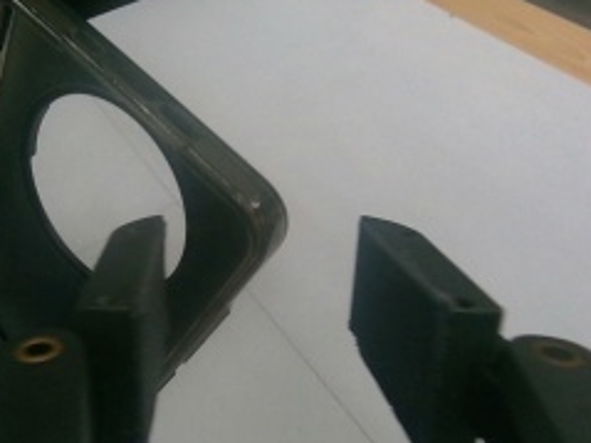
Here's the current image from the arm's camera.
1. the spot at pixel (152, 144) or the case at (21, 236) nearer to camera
The case at (21, 236)
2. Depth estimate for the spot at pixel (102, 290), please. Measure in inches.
2.9 inches
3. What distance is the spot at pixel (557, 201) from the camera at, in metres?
0.349 metres
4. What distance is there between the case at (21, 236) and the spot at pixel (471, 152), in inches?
11.9 inches
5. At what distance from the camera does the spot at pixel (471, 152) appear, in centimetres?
37.5 centimetres
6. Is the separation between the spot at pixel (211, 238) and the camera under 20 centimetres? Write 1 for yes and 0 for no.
1
